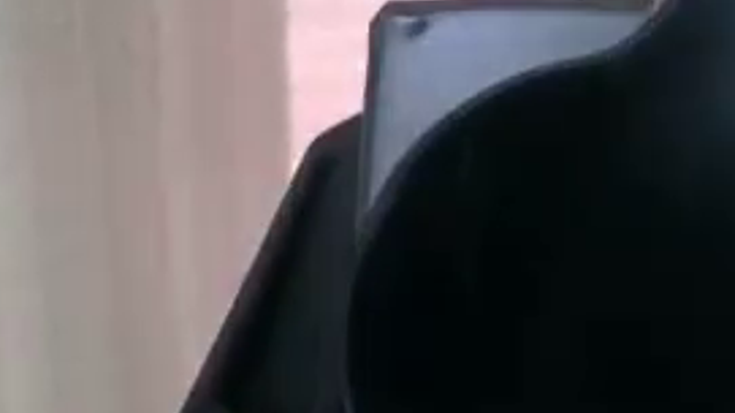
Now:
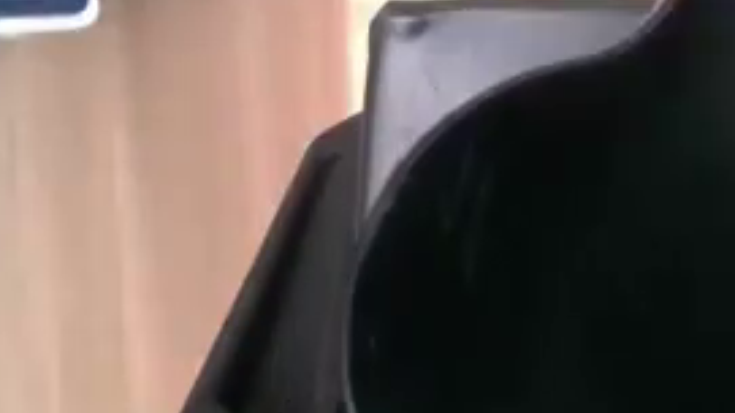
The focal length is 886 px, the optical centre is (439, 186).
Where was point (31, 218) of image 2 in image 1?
out of view
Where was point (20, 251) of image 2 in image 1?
out of view
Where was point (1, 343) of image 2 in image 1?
out of view
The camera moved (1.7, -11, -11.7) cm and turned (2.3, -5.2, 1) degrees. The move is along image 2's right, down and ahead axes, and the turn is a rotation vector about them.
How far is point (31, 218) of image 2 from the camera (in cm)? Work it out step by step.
Match in image 1: out of view, so can't triangulate
Depth by eye ≈ 44.3 cm
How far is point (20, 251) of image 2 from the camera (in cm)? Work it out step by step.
Match in image 1: out of view, so can't triangulate
Depth by eye ≈ 44.0 cm
